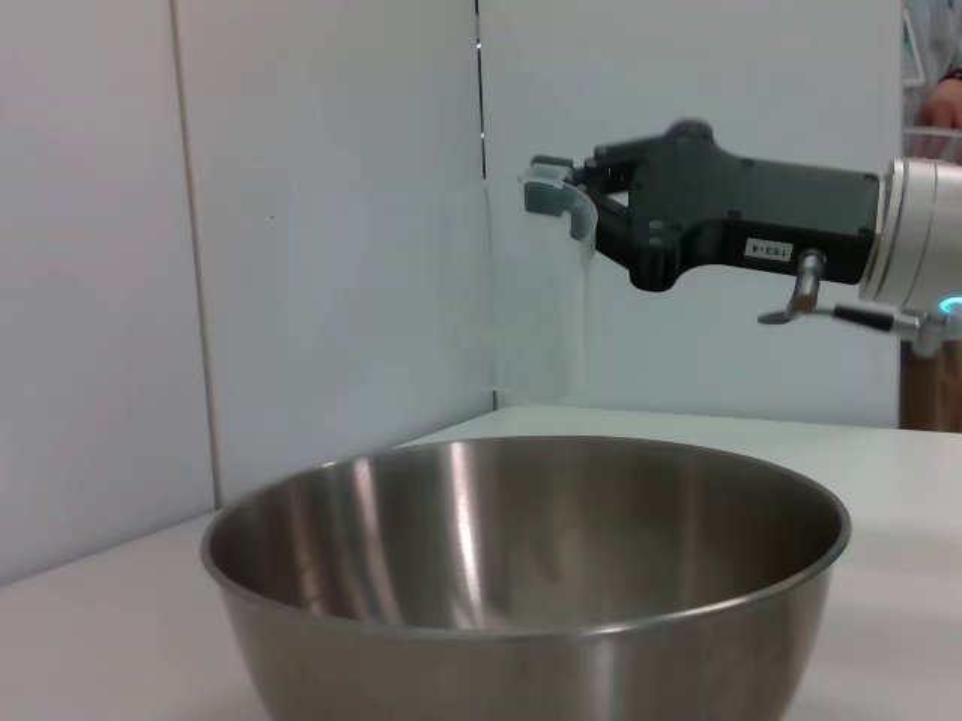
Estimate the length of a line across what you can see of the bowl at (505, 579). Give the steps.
Physical size ~ 17.9 cm
Edges: (214, 579), (827, 579)
Size in pixels = 827 - 214 = 613 px
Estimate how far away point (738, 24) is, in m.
0.825
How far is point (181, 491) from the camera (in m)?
0.638
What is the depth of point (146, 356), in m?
0.604
